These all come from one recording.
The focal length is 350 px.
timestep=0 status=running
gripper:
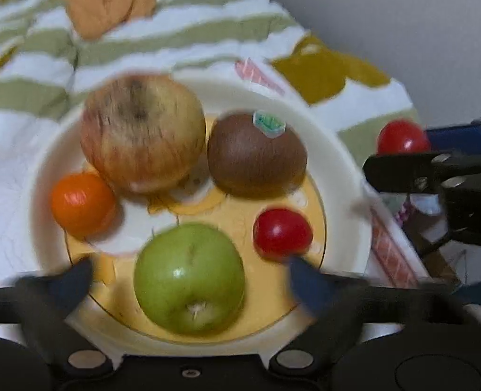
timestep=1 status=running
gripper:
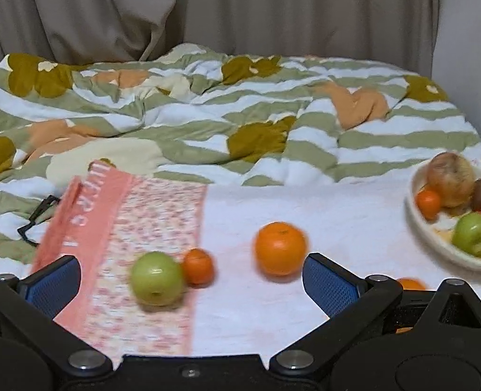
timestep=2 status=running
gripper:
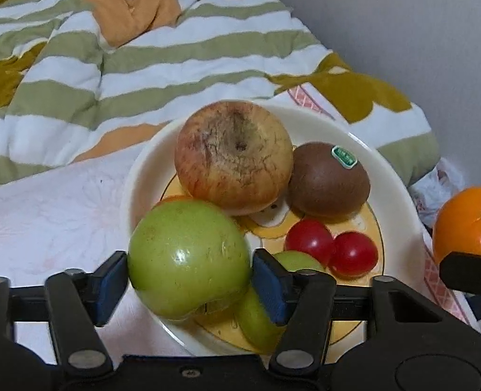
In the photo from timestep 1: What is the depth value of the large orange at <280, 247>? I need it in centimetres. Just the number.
35.1
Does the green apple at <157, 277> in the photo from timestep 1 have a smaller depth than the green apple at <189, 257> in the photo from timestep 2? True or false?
false
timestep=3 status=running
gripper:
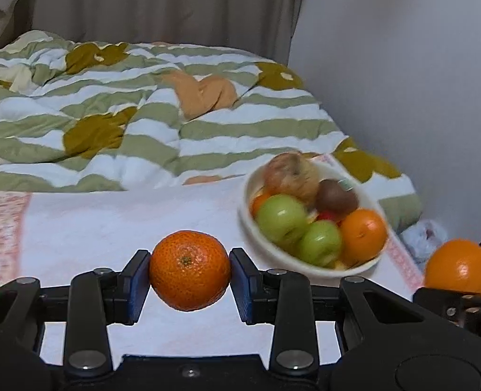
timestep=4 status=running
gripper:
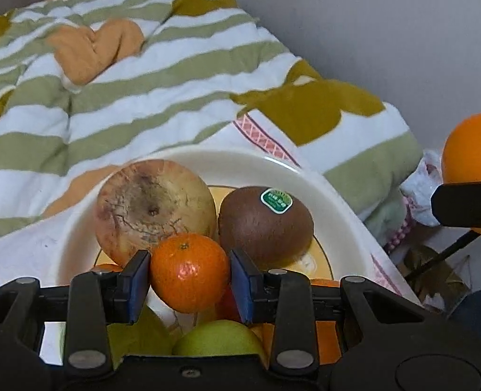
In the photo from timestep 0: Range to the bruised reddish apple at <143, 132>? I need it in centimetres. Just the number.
17.7
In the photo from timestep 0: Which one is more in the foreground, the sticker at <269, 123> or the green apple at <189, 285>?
green apple
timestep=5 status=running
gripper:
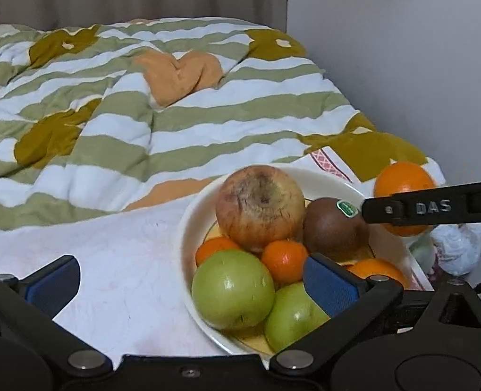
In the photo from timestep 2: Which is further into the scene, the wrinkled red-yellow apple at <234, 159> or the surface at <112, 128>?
surface at <112, 128>
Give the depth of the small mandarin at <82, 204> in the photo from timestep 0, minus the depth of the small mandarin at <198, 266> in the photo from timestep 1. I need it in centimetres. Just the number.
-17.3
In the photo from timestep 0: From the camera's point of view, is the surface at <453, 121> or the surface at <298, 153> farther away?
surface at <453, 121>
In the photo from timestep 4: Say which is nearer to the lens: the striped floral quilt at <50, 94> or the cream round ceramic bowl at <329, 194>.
cream round ceramic bowl
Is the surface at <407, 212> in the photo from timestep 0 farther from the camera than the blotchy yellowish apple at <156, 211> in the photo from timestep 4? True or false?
true
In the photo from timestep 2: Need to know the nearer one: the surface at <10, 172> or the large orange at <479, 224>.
large orange at <479, 224>
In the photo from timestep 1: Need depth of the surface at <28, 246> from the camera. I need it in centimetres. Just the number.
63.4
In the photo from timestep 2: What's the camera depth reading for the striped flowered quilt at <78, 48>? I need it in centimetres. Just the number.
54.1
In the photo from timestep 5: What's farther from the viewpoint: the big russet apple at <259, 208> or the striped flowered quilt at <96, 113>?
striped flowered quilt
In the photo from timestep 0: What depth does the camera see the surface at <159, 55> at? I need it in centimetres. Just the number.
61.2
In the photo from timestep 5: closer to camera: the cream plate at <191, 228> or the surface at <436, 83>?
cream plate at <191, 228>
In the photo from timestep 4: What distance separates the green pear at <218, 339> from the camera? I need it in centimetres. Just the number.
16.2
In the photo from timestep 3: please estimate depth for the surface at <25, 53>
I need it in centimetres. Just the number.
97.1
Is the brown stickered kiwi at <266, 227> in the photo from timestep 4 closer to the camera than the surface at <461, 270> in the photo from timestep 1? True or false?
true
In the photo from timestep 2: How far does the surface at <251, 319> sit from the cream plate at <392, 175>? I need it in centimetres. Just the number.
16.2
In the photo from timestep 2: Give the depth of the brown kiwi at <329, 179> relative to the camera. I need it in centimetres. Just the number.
22.8
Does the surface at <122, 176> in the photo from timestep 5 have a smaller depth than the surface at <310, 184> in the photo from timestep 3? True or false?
false
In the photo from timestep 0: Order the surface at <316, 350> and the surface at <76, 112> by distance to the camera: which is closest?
surface at <316, 350>
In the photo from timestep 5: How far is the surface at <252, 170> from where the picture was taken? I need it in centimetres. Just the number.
28.4
